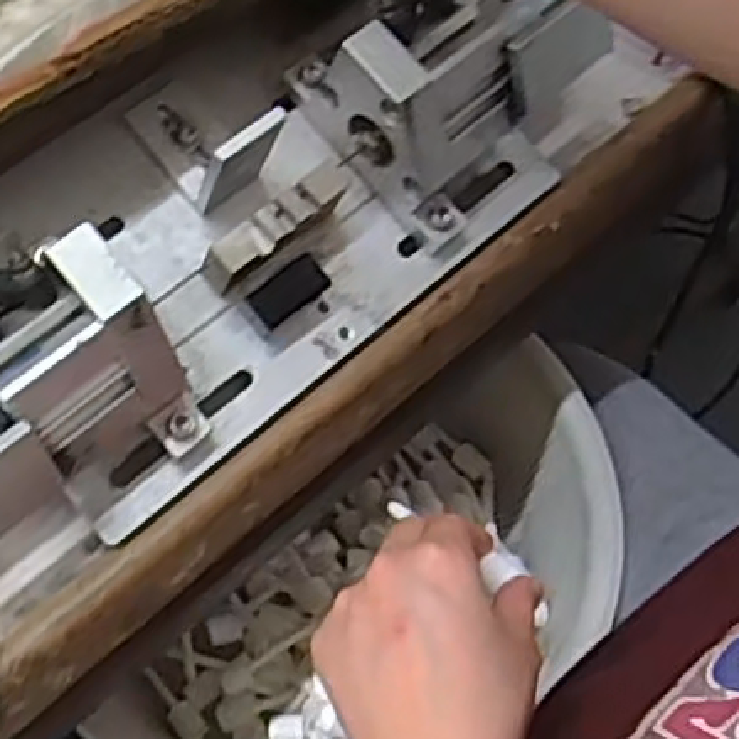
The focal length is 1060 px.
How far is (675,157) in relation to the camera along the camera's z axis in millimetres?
589

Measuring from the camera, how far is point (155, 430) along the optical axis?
1.439 ft

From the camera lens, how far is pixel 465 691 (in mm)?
376

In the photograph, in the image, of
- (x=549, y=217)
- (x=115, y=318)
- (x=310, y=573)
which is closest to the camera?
(x=115, y=318)

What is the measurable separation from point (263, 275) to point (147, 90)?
0.105m

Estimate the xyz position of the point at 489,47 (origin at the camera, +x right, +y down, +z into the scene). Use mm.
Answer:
(51, -141, 470)

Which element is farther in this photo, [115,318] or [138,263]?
[138,263]

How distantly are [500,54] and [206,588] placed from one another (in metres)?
0.275

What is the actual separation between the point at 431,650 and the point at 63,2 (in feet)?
0.892

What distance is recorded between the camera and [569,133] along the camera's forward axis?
0.565m

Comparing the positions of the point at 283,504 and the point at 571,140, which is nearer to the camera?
the point at 283,504

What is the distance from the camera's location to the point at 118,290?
0.388 m

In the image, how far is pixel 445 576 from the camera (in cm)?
39.8

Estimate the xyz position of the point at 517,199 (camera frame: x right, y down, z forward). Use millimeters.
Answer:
(70, -84, 533)

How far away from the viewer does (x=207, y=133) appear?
1.613 ft

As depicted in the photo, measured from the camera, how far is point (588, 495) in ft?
2.166

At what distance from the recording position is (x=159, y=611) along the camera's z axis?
480 mm

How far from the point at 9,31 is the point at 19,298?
0.103 m

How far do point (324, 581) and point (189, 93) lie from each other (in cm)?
33.3

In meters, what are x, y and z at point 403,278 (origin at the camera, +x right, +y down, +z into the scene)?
(0.014, -0.043, 0.501)

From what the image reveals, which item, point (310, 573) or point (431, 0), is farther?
point (310, 573)

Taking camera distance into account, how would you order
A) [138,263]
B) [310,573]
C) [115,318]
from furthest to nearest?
[310,573], [138,263], [115,318]

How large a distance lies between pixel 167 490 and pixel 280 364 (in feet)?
0.247
